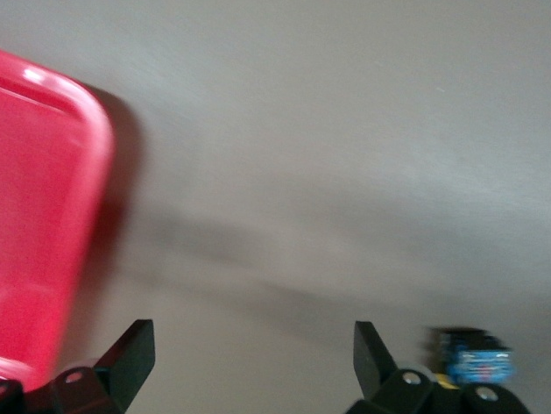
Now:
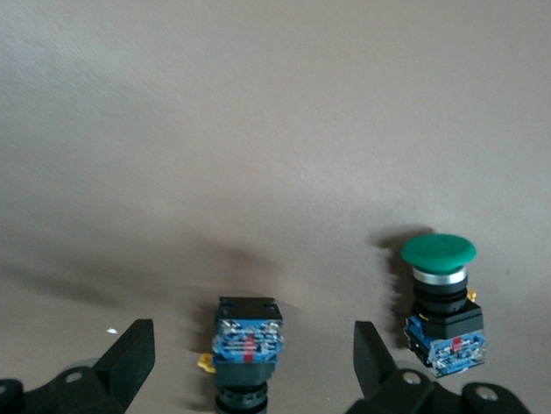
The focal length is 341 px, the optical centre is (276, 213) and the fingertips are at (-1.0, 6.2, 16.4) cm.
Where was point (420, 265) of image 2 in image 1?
out of view
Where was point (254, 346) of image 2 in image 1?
[490, 371]
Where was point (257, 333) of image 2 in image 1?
[492, 362]
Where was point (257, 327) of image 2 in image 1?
[491, 357]
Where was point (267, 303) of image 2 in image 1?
[486, 335]
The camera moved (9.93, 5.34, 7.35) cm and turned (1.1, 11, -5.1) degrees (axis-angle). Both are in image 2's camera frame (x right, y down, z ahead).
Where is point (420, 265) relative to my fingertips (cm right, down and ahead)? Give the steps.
Match in image 1: out of view, so can't triangulate
Estimated depth ~ 18.6 cm
Right of the camera = (x - centre x) * depth / focal length = (420 - 276) * 18.6 / 341 = 7.9 cm
Down from the camera = (y - centre y) * depth / focal length = (265 - 213) * 18.6 / 341 = 2.8 cm
From the fingertips = (right, down, depth) - fingertips = (7.9, 2.8, 18.6) - (-1.0, 6.2, 16.4) = (8.9, -3.4, 2.2) cm
Would the fingertips close on that exact spot? no
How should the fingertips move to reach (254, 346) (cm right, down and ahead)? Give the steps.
Match in image 1: (490, 371)
Lens distortion: small
With the camera's turn undone = (490, 371) rotated by (-1.1, -11, 5.1) degrees = (396, 379)
Disparity in x = 396 - 254 = 142 px
Pixels from centre = 396 - 276 = 120 px
Depth = (focal length * move right - pixels from centre * move ahead) / disparity = (341 * 9.93 - 120 * 7.35) / 142 = (3386.13 - 882) / 142 = 2504.13 / 142 = 17.6 cm
Right of the camera = (x - centre x) * depth / focal length = (254 - 276) * 17.6 / 341 = -1.1 cm
Down from the camera = (y - centre y) * depth / focal length = (346 - 213) * 17.6 / 341 = 6.9 cm
From the fingertips = (right, down, depth) - fingertips = (-1.1, 6.9, 17.6) - (-1.0, 6.2, 16.4) = (-0.1, 0.7, 1.2) cm
Would the fingertips close on that exact spot? maybe
